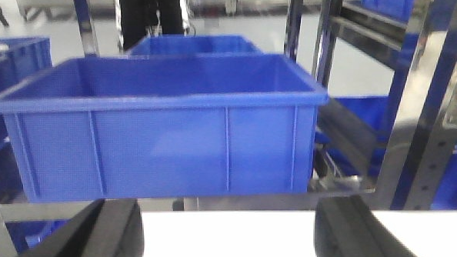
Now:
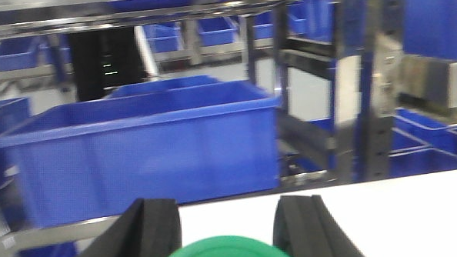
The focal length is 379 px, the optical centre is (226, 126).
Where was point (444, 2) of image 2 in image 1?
out of view
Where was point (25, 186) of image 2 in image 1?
[18, 158]
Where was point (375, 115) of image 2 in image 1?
[441, 123]
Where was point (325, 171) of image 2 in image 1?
[363, 179]
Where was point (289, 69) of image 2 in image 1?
[336, 39]
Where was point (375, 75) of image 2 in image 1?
[454, 77]
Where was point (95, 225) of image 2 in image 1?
hidden
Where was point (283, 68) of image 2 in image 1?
[330, 39]
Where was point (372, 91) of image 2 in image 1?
[445, 96]
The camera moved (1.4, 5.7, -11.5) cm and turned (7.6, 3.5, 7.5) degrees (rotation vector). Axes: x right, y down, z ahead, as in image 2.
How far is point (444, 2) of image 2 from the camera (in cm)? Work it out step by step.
Same point in image 1: out of view, so can't triangulate
Depth by eye ≈ 66.8 cm
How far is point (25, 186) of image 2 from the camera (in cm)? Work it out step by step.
Same point in image 1: (18, 158)
Lens distortion: small
With the camera's turn undone = (18, 158) rotated by (-7.6, -3.5, -7.5) degrees = (-9, 242)
Parallax in y = 242 - 186 = 56 px
Pixels from centre = 242 - 126 = 116 px
Depth = (focal length · move down - pixels from centre · move ahead) / parallax = (379 · 5.7 - 116 · (-11.5)) / 56 = (2160.3 - (-1334)) / 56 = 3494.3 / 56 = 62.4 cm
